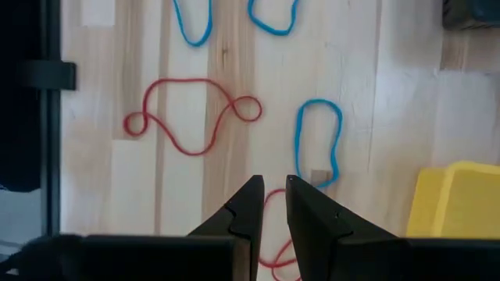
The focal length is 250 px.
If the gripper moves 3 cm in the direction it points, is it still short of the yellow bin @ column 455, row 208, or not? Yes or no? Yes.
how far to strafe and how far to raise or lower to aim at the yellow bin
A rough figure will do. Reply in plain English. 13 cm right and 5 cm down, then it's aligned.
